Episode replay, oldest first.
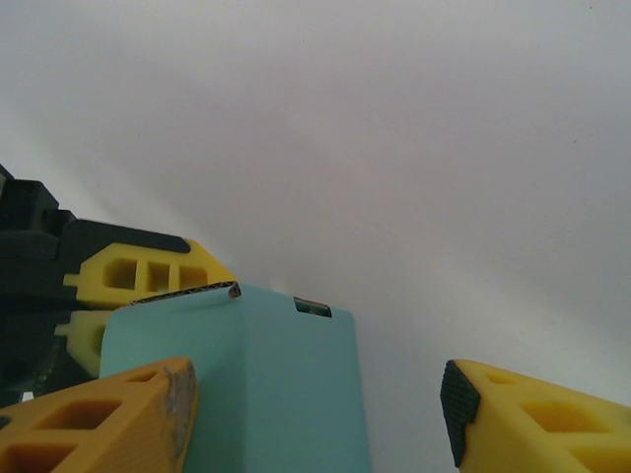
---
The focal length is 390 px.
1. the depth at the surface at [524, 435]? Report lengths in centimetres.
6.2cm
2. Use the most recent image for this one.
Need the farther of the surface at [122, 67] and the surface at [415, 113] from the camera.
the surface at [122, 67]
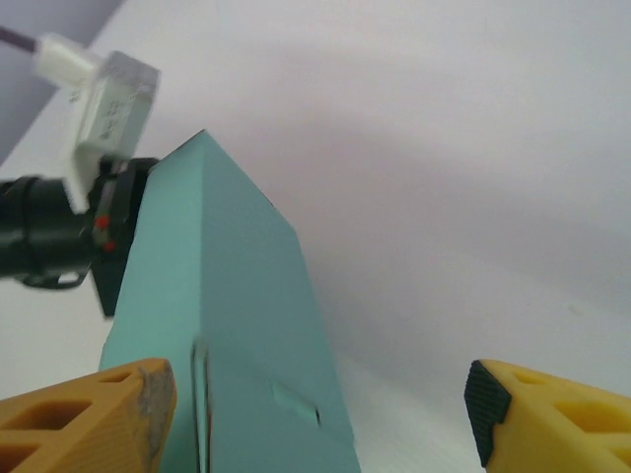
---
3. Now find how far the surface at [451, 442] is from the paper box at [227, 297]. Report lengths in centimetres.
16.8cm
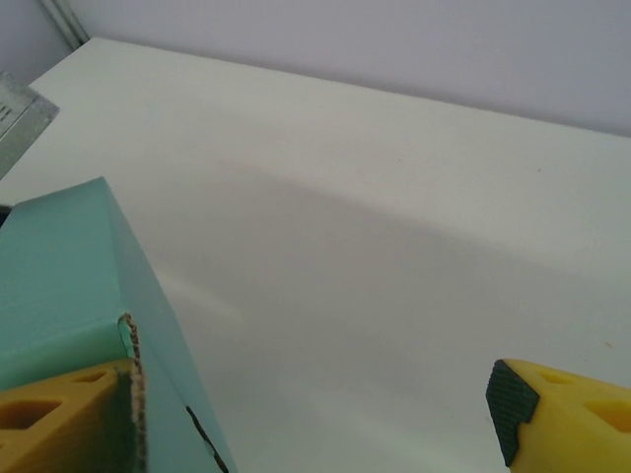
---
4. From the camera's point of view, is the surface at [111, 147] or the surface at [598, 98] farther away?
the surface at [111, 147]
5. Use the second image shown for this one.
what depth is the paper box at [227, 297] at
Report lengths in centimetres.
15.6cm
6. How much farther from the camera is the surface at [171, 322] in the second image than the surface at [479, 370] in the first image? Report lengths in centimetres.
5.4cm
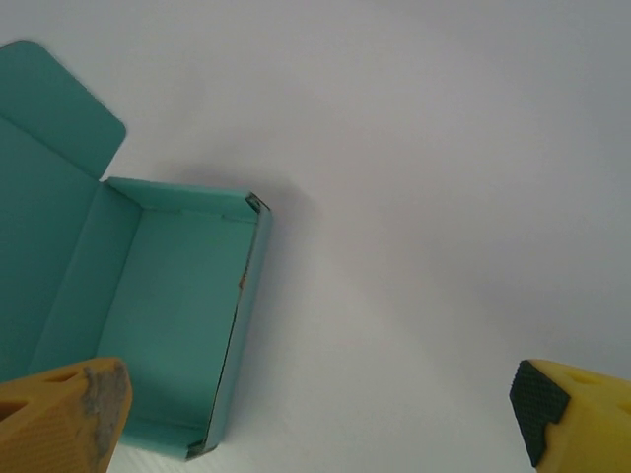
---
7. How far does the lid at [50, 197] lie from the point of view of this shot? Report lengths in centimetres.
20.7cm
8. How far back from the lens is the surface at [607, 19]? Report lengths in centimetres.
28.1cm
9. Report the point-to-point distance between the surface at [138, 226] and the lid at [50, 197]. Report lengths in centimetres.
7.9cm
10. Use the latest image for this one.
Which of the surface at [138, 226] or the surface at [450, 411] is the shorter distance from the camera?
the surface at [450, 411]
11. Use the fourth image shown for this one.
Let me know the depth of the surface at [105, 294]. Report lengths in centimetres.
25.9cm
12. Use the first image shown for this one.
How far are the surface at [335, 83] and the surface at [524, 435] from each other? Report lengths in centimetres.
20.5cm
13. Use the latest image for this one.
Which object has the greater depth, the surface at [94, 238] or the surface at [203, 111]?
the surface at [203, 111]
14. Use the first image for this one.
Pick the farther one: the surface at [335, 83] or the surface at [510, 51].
the surface at [335, 83]
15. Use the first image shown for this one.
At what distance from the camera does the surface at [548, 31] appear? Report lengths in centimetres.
17.8cm
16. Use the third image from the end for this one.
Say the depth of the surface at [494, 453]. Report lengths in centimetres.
8.1cm
